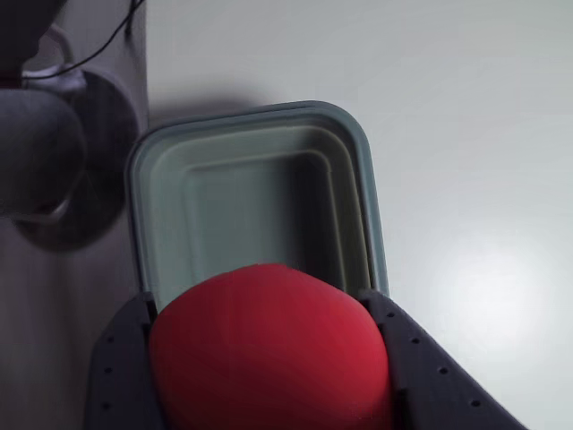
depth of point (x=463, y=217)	0.299 m.
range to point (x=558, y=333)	0.286 m.
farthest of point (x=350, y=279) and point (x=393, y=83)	Point (x=393, y=83).
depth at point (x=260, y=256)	0.279 m.
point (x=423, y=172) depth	0.304 m.
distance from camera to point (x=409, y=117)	0.311 m.
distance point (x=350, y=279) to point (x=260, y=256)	0.054 m.
